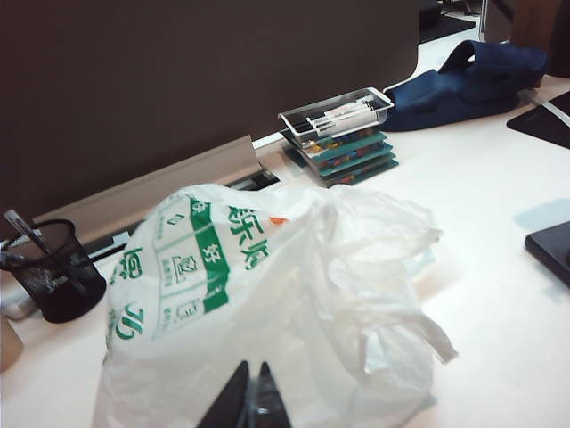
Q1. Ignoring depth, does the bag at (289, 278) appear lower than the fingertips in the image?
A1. No.

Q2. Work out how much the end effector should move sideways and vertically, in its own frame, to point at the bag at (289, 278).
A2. Right: 0.5 centimetres and down: 11.7 centimetres.

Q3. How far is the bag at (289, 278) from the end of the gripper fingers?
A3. Approximately 22.2 centimetres.

